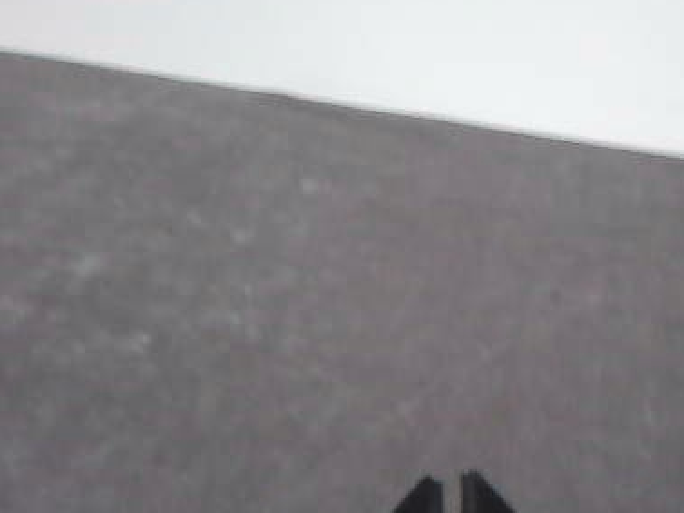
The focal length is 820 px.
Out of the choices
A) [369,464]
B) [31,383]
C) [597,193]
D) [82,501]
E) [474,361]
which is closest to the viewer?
[82,501]

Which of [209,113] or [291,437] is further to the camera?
[209,113]

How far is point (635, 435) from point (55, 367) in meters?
0.256

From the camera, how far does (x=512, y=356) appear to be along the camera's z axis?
15.71 inches

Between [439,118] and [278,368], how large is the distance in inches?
15.26

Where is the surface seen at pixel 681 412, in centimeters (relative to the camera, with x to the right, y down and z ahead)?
(15.7, 7.2, 36.4)

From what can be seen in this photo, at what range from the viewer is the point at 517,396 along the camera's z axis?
370 mm

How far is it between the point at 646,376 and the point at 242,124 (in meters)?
0.393

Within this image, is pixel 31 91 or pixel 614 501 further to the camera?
pixel 31 91

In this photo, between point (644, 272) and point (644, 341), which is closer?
point (644, 341)

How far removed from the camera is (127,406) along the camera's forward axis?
1.153 feet

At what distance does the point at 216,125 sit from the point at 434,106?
18.2cm

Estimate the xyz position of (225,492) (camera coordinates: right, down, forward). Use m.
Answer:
(-0.043, 0.088, 0.310)

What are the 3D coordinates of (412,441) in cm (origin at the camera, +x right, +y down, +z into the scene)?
(2.9, 7.7, 33.8)

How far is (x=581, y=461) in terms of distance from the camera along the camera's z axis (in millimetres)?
331

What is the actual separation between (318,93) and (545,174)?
21.8 centimetres

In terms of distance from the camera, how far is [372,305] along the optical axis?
43.5 centimetres

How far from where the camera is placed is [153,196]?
53.5cm

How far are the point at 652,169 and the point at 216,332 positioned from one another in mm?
411

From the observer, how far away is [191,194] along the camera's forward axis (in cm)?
54.2

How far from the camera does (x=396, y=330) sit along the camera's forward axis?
41.4 centimetres

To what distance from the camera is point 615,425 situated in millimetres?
353

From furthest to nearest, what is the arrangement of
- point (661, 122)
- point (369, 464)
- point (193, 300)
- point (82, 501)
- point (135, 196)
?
point (661, 122), point (135, 196), point (193, 300), point (369, 464), point (82, 501)
